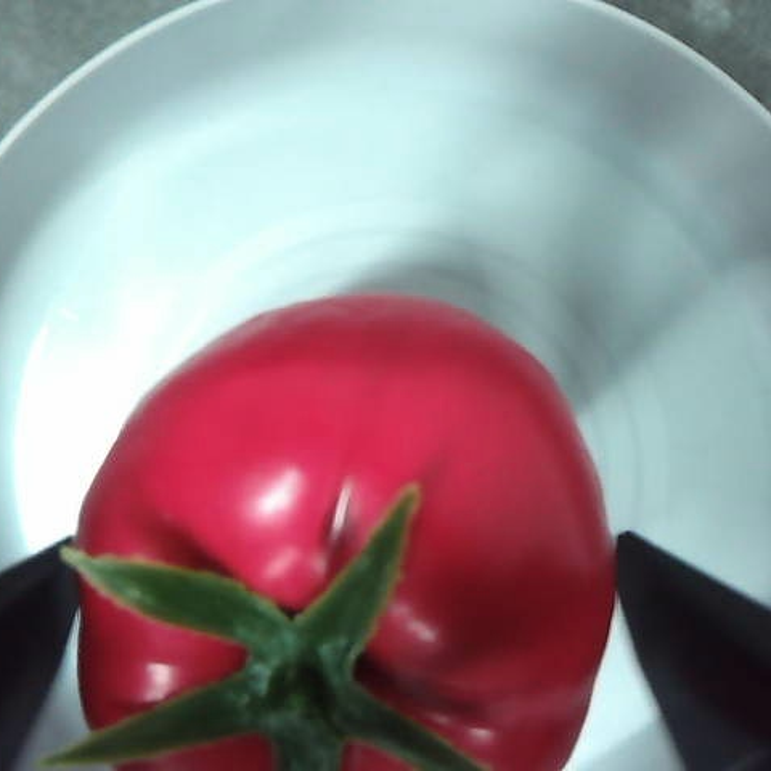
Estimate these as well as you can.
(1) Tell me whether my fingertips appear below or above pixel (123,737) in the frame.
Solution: Above
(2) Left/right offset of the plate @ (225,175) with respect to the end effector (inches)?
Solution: Left: 1.0 inches
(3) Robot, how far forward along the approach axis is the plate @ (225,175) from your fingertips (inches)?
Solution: 1.6 inches
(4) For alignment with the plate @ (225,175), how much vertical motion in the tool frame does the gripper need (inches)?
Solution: Up: 2.3 inches
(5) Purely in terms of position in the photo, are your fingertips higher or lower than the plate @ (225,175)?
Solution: Lower
